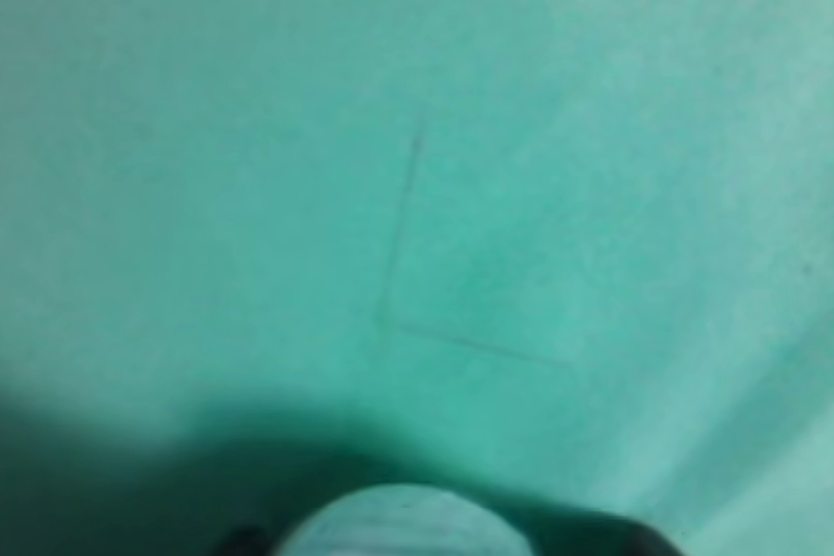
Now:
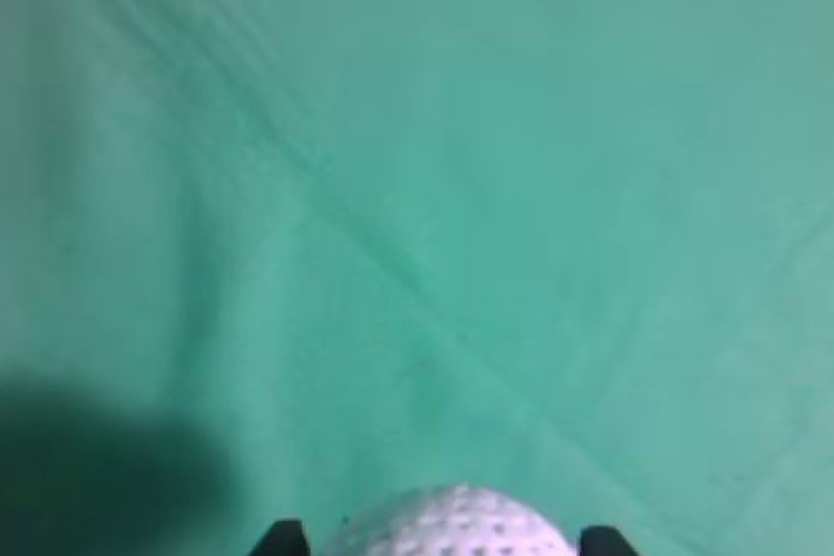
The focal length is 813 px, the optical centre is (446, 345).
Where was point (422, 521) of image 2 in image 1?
moved
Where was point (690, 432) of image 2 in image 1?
out of view
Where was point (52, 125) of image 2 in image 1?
out of view
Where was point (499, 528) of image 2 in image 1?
moved
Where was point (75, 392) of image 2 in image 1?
out of view
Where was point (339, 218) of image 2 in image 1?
out of view
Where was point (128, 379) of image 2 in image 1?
out of view
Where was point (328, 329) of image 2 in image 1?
out of view
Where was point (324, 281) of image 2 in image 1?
out of view
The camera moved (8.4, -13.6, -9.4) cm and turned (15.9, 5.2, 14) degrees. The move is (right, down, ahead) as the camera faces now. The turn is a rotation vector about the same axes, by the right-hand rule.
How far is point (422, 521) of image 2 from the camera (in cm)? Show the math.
Match in image 1: it moved, so can't triangulate
Estimated depth ≈ 10.2 cm
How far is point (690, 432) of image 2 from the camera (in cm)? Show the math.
Match in image 1: out of view, so can't triangulate
Estimated depth ≈ 21.8 cm
